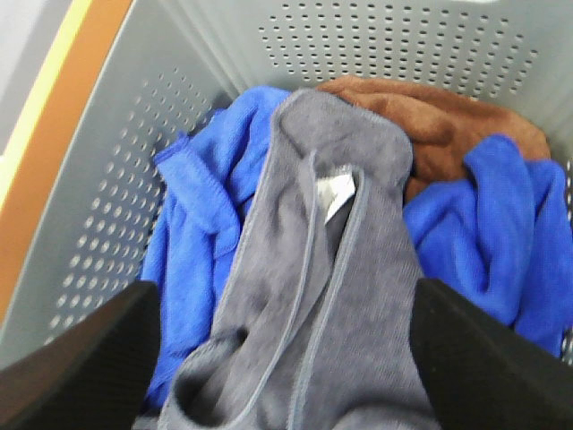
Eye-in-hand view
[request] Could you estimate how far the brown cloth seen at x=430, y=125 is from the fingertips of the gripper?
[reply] 22.3 centimeters
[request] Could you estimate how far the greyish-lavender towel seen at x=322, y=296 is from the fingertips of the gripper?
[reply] 10.4 centimeters
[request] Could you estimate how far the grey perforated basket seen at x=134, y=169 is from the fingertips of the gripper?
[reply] 17.0 centimeters
